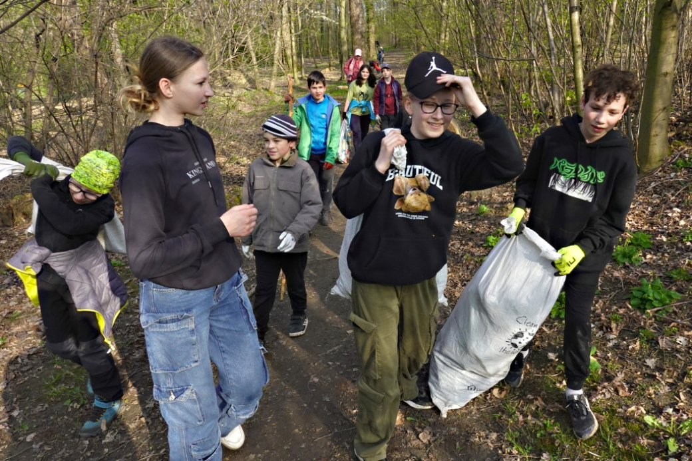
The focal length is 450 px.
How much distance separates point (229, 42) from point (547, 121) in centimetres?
539

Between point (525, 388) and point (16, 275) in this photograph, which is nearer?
point (525, 388)

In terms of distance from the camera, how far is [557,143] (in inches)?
102

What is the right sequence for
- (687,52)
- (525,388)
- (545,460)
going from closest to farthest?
1. (545,460)
2. (525,388)
3. (687,52)

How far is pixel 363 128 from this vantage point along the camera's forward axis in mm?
8320

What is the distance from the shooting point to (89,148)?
6.29m

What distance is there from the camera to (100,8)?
5.47 metres

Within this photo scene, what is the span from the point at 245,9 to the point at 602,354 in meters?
7.32

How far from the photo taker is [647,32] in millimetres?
5754

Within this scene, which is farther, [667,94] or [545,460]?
[667,94]

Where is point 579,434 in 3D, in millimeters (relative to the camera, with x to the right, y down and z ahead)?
(1349, 1182, 2613)

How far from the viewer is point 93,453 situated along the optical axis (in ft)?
9.60

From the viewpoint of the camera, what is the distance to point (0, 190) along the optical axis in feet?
22.3

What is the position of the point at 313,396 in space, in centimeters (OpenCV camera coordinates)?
(-23, 120, 328)

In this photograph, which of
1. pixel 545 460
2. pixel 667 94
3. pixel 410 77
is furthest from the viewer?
pixel 667 94

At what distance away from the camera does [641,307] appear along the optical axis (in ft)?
11.6

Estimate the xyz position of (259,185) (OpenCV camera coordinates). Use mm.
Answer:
(-661, -347, 3467)

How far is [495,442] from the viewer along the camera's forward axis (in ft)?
8.87

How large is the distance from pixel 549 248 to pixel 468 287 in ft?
1.96

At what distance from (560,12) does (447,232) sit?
487 centimetres

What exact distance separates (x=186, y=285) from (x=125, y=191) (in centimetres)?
47

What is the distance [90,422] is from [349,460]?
1.78 m
